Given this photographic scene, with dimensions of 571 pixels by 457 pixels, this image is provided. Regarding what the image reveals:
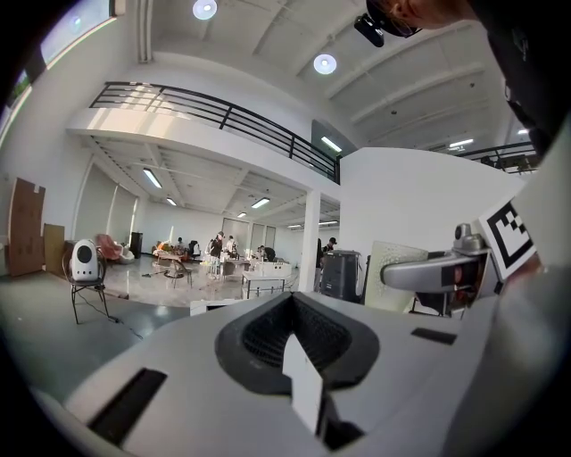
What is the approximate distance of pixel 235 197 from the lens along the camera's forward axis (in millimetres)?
4407

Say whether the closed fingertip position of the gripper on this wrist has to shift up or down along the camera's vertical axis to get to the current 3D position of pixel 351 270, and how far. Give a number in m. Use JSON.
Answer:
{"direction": "down", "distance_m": 0.702}

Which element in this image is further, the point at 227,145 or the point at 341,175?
the point at 341,175

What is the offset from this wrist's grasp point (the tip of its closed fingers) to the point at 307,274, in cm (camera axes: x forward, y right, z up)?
(246.5, 40.2, -87.0)

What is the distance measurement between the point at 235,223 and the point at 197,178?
273.4cm

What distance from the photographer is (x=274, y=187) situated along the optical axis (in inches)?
138.28

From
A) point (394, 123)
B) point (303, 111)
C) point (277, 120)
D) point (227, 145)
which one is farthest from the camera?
point (394, 123)

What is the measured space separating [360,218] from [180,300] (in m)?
4.219

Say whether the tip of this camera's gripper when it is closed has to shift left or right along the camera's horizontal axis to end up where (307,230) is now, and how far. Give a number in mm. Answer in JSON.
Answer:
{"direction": "right", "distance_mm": 425}

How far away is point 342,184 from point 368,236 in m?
1.554

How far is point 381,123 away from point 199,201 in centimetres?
809.6

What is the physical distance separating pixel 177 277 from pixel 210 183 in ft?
9.288

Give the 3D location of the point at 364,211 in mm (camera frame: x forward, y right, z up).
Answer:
(2771, 1746, 362)

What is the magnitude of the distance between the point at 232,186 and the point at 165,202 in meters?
3.763

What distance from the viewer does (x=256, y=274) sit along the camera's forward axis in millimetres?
2385

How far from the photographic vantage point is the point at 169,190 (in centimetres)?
374.5

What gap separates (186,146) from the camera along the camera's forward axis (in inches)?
63.29

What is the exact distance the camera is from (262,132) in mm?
2398

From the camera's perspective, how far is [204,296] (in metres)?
2.542

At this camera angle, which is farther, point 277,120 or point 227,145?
point 277,120

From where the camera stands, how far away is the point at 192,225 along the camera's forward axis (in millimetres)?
5059

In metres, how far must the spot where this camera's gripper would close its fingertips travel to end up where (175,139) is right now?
2.519

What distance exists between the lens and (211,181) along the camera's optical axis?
10.597 ft

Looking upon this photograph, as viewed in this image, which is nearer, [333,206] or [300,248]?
[333,206]

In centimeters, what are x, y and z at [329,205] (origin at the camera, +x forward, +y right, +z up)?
(443.3, 146.3, 76.3)

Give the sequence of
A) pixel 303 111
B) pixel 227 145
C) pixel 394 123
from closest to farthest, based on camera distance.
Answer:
pixel 227 145, pixel 303 111, pixel 394 123

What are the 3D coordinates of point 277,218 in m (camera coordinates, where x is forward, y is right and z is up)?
(5.863, -0.425, 0.433)
